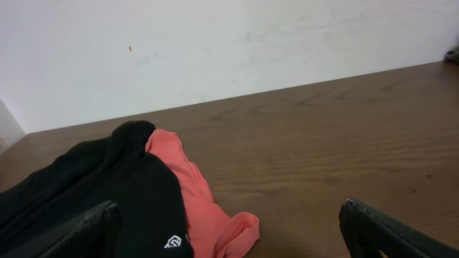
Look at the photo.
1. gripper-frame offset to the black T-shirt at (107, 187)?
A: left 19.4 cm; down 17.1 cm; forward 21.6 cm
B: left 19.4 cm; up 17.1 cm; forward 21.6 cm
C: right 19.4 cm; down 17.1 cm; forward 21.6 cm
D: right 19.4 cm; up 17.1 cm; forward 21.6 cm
A
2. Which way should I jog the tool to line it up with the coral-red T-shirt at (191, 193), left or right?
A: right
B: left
B
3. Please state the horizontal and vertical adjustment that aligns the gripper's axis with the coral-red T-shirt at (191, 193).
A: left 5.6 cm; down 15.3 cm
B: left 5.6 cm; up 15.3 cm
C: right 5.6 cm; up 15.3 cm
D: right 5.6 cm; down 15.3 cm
A
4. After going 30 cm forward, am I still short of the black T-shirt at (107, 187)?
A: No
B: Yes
A
